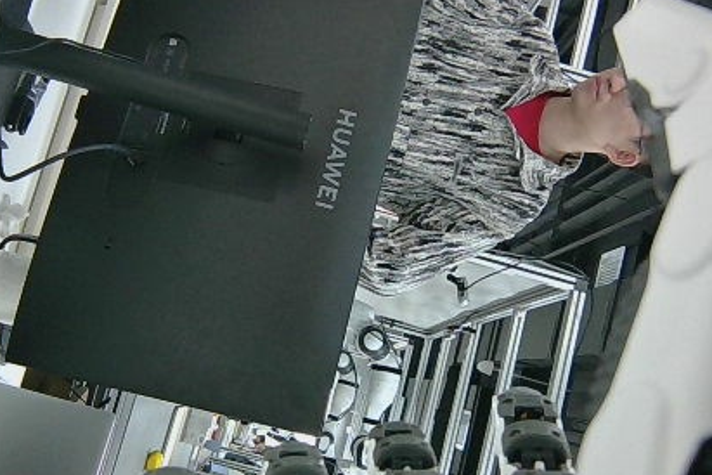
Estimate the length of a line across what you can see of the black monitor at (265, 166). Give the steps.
Physical size: about 31.4 cm
Edge pixels: (79, 121), (377, 194)
Size in the image = sqrt((377 - 79)^2 + (194 - 121)^2) = 307 px
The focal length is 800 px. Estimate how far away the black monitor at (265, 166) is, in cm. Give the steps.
Depth = focal length * physical size / size in the image = 800 * 31.4 / 307 = 81.8 cm
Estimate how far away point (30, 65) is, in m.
0.71
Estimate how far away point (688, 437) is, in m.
0.09
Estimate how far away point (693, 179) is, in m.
0.12
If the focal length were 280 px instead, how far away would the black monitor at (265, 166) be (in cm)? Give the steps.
Depth = focal length * physical size / size in the image = 280 * 31.4 / 307 = 28.6 cm
